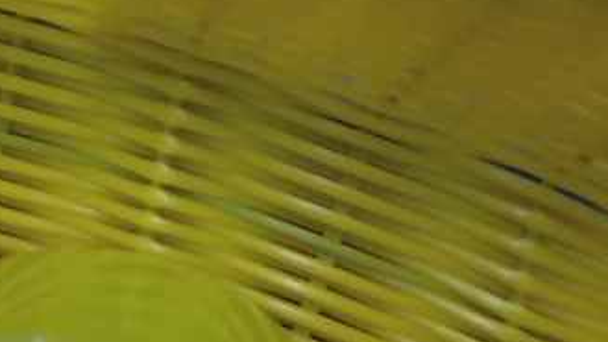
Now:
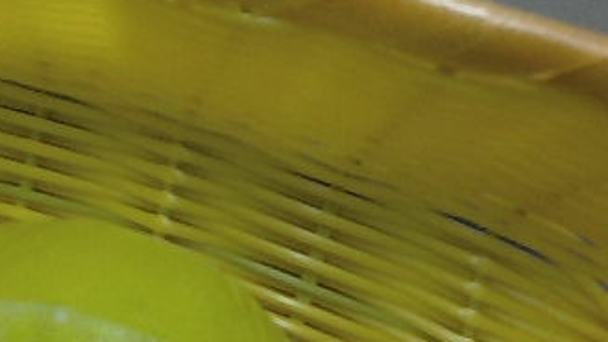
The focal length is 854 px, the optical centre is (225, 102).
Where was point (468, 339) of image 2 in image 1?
[516, 305]
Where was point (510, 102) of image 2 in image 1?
[603, 18]
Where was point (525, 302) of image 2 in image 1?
[583, 264]
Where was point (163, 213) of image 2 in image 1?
[162, 160]
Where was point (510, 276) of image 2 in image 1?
[567, 234]
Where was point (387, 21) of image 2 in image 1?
out of view
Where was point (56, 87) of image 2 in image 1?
[36, 11]
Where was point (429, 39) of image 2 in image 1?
out of view
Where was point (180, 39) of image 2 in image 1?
out of view
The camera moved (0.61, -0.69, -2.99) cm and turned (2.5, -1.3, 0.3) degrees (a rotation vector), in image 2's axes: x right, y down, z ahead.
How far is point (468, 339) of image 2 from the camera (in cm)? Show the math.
Same point in image 1: (516, 305)
Lens distortion: small
Without the rotation = (516, 305) rotated by (-2.5, 1.3, -0.3) degrees = (542, 345)
Shift in x = 542 - 468 = 74 px
Pixels from centre = 542 - 225 = 317 px
Depth = (focal length * move right - pixels from centre * move ahead) / shift = (854 * 0.61 - 317 * (-2.99)) / 74 = (520.94 - (-947.83)) / 74 = 1468.77 / 74 = 19.8 cm
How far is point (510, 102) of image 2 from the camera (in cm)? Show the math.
Same point in image 1: (603, 18)
Lens distortion: small
Without the rotation = (603, 18) rotated by (-2.5, 1.3, -0.3) degrees = (625, 53)
Shift in x = 625 - 510 = 115 px
Pixels from centre = 625 - 225 = 400 px
Depth = (focal length * move right - pixels from centre * move ahead) / shift = (854 * 0.61 - 400 * (-2.99)) / 115 = (520.94 - (-1196)) / 115 = 1716.94 / 115 = 14.9 cm
